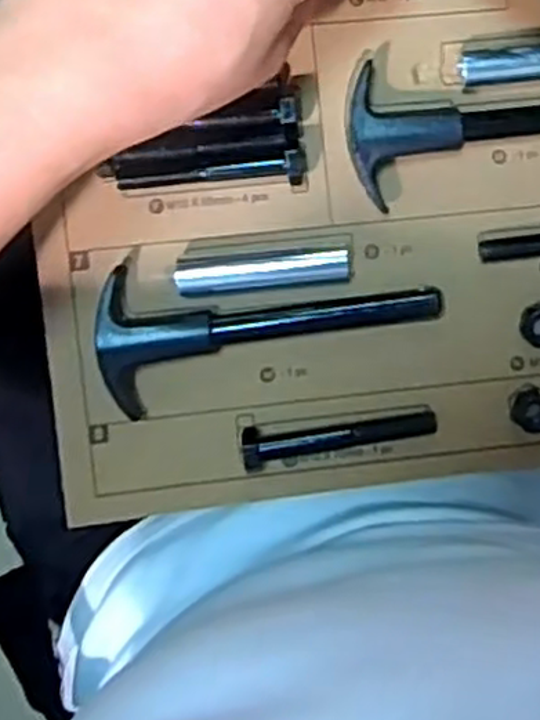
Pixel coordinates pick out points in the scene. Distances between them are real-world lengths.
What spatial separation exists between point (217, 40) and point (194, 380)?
15.3 cm

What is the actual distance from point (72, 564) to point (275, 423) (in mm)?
187

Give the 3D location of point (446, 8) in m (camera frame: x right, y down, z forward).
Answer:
(0.068, -0.137, 0.327)

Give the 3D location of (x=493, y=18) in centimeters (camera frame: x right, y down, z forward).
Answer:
(8.7, -13.3, 32.7)

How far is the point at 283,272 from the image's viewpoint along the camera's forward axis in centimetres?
35.3

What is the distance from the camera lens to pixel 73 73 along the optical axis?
0.836ft

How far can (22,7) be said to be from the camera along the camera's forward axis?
258mm

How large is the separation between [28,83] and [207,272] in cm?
11.6

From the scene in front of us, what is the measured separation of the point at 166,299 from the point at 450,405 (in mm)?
122

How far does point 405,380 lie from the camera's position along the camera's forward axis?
1.198 feet

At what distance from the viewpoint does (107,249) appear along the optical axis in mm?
355

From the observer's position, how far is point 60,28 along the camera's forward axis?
25.4 centimetres

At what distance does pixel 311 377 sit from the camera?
14.43 inches

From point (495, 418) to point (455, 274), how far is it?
0.199ft

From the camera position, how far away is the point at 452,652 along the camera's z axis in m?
0.260

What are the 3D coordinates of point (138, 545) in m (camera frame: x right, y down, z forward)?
(-0.059, 0.082, 0.453)

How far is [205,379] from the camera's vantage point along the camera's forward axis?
369mm

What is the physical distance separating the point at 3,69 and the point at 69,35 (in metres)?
0.021

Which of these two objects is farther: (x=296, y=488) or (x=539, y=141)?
(x=296, y=488)
